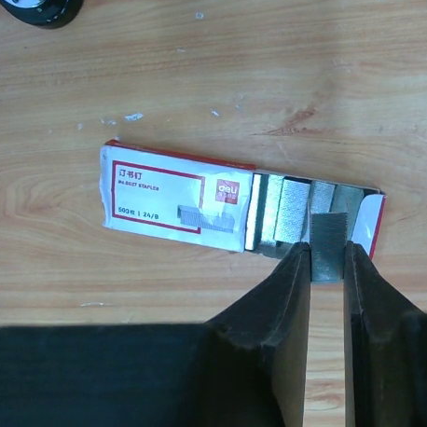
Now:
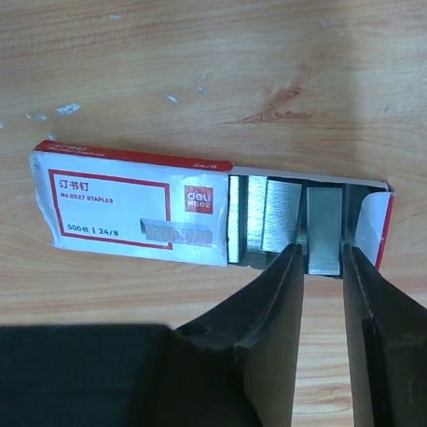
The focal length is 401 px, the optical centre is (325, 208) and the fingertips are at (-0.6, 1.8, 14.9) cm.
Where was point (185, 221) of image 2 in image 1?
[213, 209]
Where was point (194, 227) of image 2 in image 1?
[220, 214]
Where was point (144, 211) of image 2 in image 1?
[182, 198]
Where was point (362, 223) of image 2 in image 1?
[359, 221]
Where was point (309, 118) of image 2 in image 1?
[319, 134]
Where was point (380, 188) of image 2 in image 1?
[374, 191]
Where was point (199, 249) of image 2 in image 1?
[222, 234]
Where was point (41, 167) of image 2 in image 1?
[107, 158]
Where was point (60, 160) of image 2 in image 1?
[123, 153]
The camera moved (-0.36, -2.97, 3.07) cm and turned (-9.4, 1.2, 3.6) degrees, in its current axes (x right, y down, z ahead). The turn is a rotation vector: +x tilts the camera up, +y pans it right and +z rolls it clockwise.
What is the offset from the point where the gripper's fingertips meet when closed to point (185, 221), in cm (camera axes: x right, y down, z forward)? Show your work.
Same point in image 1: (213, 209)
Lens distortion: small
Corrected for the turn = (213, 209) rotated by (9.4, -1.2, -3.6) degrees = (201, 150)
Disparity in y = 150 − 221 = -71 px
Pixels from centre = 150 − 208 = -58 px
Depth = (focal length × move down − pixels from centre × move ahead) ÷ disparity = (401 × (-2.97) − (-58) × 3.07) ÷ (-71) = (-1190.97 − (-178.06)) ÷ (-71) = -1012.91 ÷ (-71) = 14.3 cm
Right of the camera = (x − centre x) × depth ÷ focal length = (185 − 325) × 14.3 ÷ 401 = -5.0 cm
Down from the camera = (y − centre y) × depth ÷ focal length = (221 − 208) × 14.3 ÷ 401 = 0.5 cm
From the fingertips = (right, down, depth) − fingertips = (-5.0, 0.5, 14.3) − (-0.6, 1.8, 14.9) = (-4.4, -1.3, -0.6) cm
Would the fingertips close on that exact spot? maybe
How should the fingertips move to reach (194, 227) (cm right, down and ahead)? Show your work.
Same point in image 1: (220, 214)
Lens distortion: small
Corrected for the turn = (220, 214) rotated by (9.4, -1.2, -3.6) degrees = (208, 155)
Disparity in y = 155 − 227 = -72 px
Pixels from centre = 155 − 208 = -53 px
Depth = (focal length × move down − pixels from centre × move ahead) ÷ disparity = (401 × (-2.97) − (-53) × 3.07) ÷ (-72) = (-1190.97 − (-162.71)) ÷ (-72) = -1028.26 ÷ (-72) = 14.3 cm
Right of the camera = (x − centre x) × depth ÷ focal length = (194 − 325) × 14.3 ÷ 401 = -4.7 cm
Down from the camera = (y − centre y) × depth ÷ focal length = (227 − 208) × 14.3 ÷ 401 = 0.7 cm
From the fingertips = (right, down, depth) − fingertips = (-4.7, 0.7, 14.3) − (-0.6, 1.8, 14.9) = (-4.1, -1.1, -0.6) cm
Would the fingertips close on that exact spot? maybe
